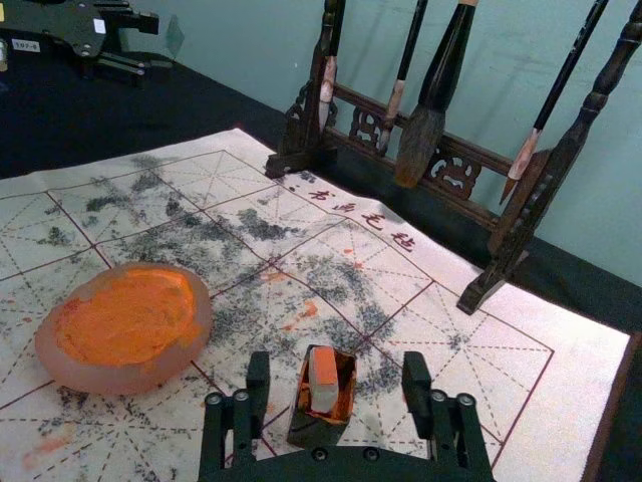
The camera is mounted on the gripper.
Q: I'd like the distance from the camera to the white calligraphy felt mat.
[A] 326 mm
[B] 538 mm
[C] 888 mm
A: [A]
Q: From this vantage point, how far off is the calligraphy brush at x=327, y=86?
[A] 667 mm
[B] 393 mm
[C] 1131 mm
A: [B]
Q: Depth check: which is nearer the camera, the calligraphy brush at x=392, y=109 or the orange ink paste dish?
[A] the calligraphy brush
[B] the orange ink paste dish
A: [B]
